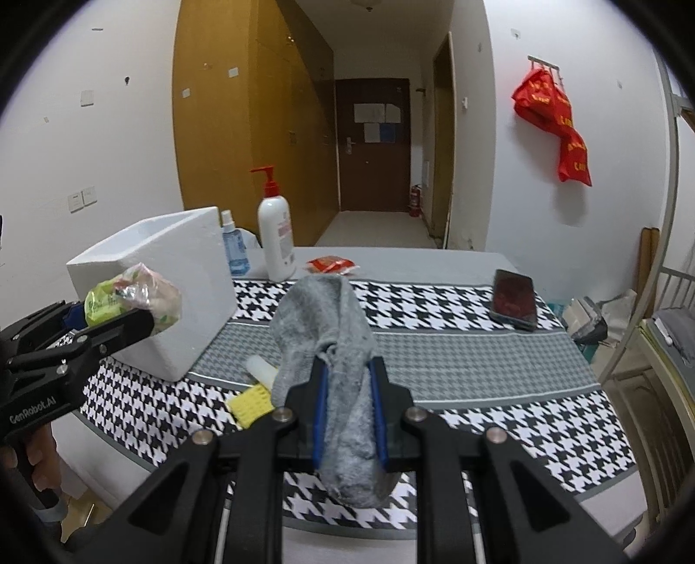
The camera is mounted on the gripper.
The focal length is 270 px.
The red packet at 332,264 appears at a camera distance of 44.8 cm.
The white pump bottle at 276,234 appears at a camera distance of 41.4 cm.
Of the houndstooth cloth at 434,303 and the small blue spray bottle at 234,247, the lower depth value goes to the houndstooth cloth.
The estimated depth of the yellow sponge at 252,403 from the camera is 22.7 cm.
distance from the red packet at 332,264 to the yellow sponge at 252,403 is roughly 27.7 cm
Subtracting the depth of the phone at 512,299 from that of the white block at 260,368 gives -9.9 cm.
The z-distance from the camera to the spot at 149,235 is 33.5 cm.
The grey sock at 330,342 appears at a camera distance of 11.6 cm.
